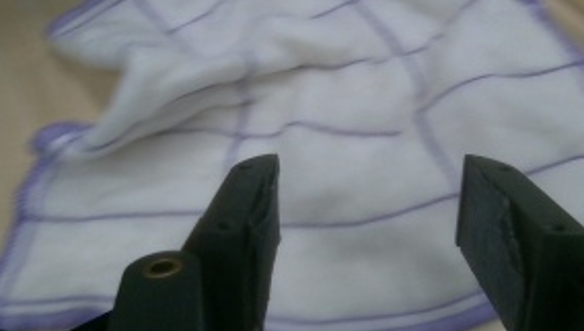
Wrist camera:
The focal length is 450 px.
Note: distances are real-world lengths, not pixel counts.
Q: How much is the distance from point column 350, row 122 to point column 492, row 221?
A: 11.1 cm
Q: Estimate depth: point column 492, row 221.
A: 8.3 cm
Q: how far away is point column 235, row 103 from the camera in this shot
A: 20.2 cm
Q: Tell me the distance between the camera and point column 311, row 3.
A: 22.7 cm
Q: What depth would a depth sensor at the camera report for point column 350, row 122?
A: 19.0 cm
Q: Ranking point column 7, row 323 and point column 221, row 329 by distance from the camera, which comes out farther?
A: point column 7, row 323
